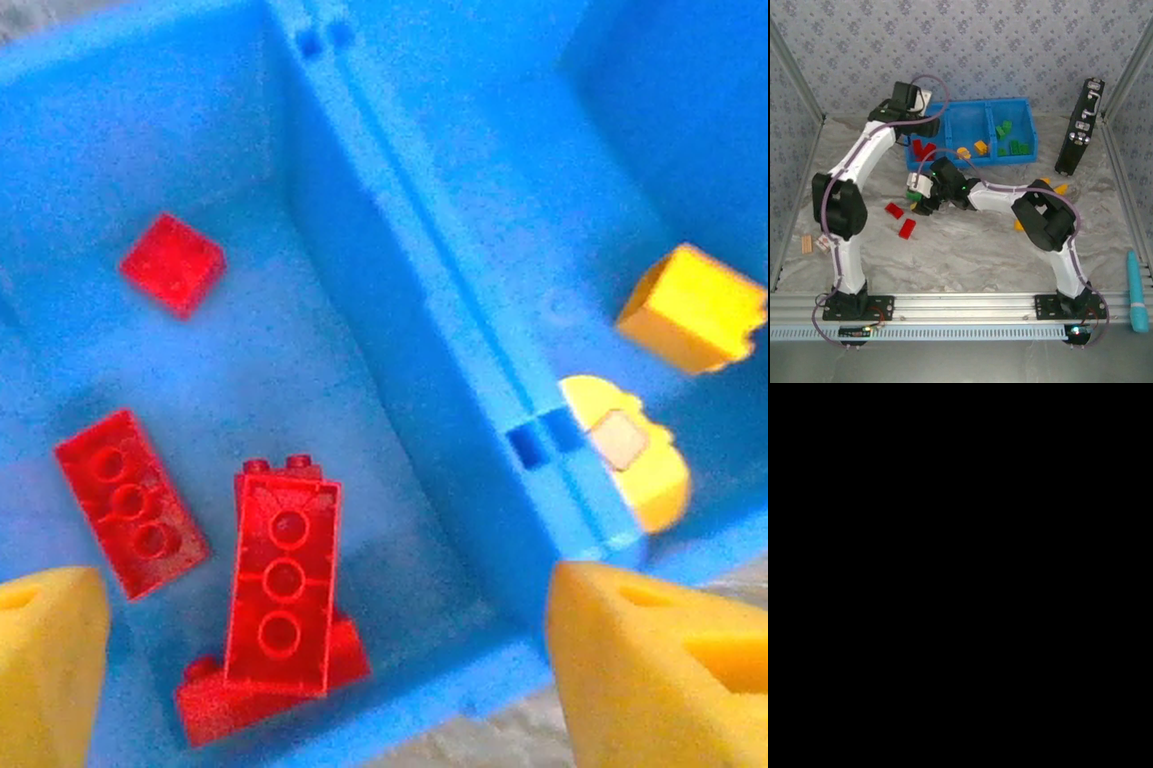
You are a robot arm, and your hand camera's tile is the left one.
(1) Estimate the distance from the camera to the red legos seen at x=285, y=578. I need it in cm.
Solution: It's about 22.6 centimetres away.
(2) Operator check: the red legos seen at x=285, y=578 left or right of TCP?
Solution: Hmm, left.
